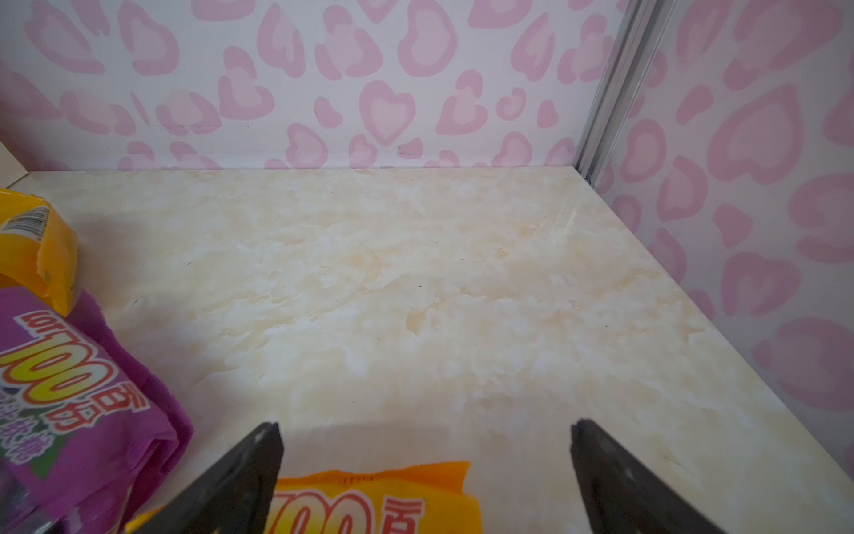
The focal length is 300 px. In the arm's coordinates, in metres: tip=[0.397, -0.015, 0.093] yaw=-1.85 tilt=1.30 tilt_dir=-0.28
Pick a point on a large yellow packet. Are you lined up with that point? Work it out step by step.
Large yellow packet: at (413, 499)
Spot straight below the gripper: (420, 484)
Error right in the image ≈ -0.003 m
Error up in the image ≈ -0.005 m
Image right, in the arm's axes = (cos(yaw), sin(yaw)) = (cos(-1.85), sin(-1.85)) = (-0.276, -0.961)
Image up, in the arm's axes = (-sin(yaw), cos(yaw)) = (0.961, -0.276)
Move = error right × image right + error up × image up = -0.003 × (-0.276, -0.961) + (-0.005) × (0.961, -0.276) = (-0.004, 0.004) m
Goal = tip + move = (0.397, -0.015) + (-0.004, 0.004) = (0.393, -0.011) m
Length of the move = √((-0.004)² + 0.004²) = 0.006 m
Lined up (within 0.02 m)? 0.006 < 0.02, so yes
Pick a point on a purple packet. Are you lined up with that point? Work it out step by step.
Purple packet: at (96, 430)
Spot straight below the gripper: (420, 484)
Error right in the image ≈ -0.132 m
Error up in the image ≈ 0.013 m
Image right, in the arm's axes = (cos(yaw), sin(yaw)) = (cos(-1.85), sin(-1.85)) = (-0.276, -0.961)
Image up, in the arm's axes = (-sin(yaw), cos(yaw)) = (0.961, -0.276)
Move = error right × image right + error up × image up = -0.132 × (-0.276, -0.961) + 0.013 × (0.961, -0.276) = (0.049, 0.123) m
Goal = tip + move = (0.397, -0.015) + (0.049, 0.123) = (0.446, 0.108) m
Length of the move = √(0.049² + 0.123²) = 0.132 m
Lined up (within 0.02 m)? 0.132 ≥ 0.02, so no
